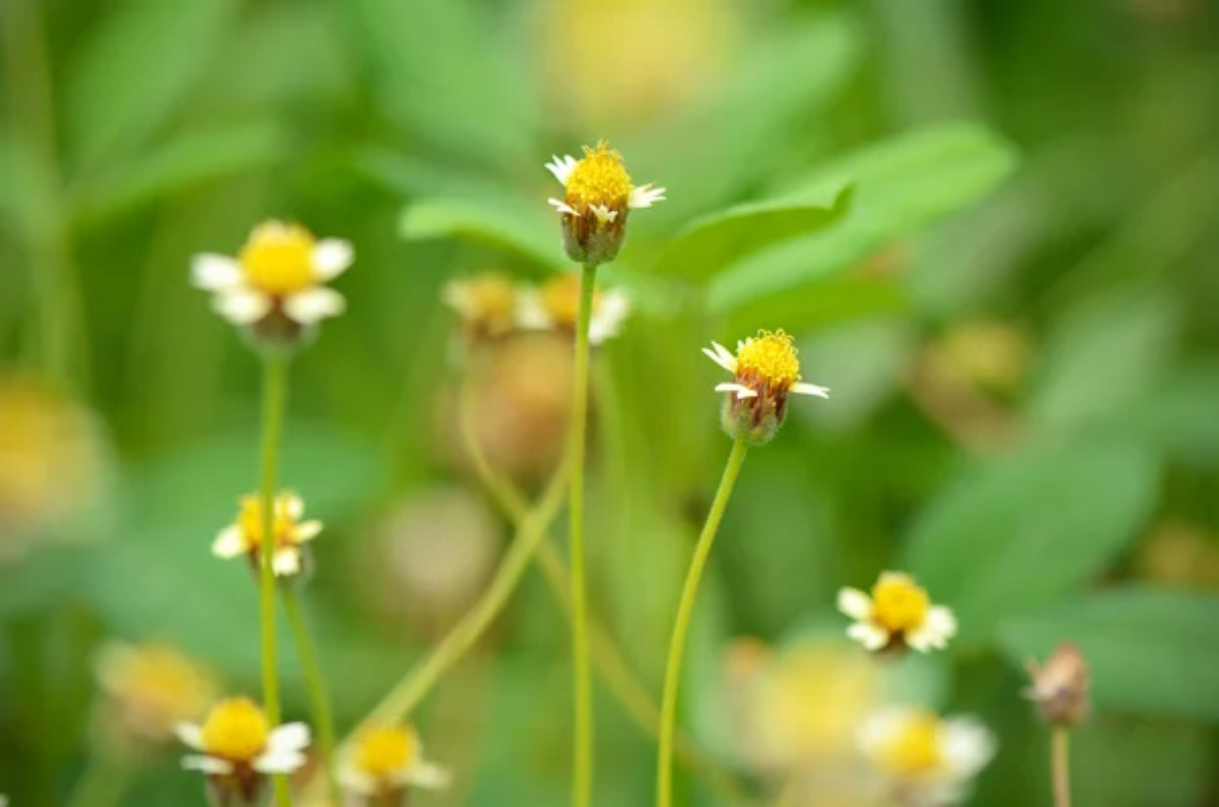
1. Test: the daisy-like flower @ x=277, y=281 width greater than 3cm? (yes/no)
no
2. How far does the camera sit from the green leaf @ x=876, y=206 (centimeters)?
22.9
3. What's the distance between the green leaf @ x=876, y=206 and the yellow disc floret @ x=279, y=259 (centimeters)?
6.0
